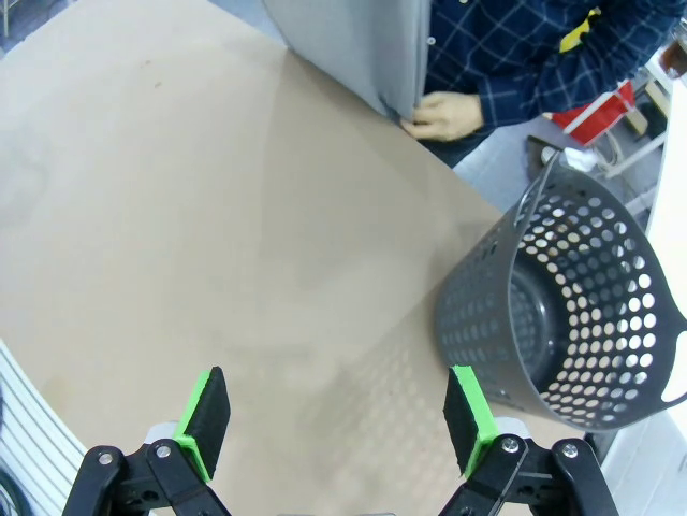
the point at (166, 355) distance from viewpoint - 0.401 m
depth reading for the point at (323, 52) - 0.474 m
depth at the point at (146, 392) - 0.385 m
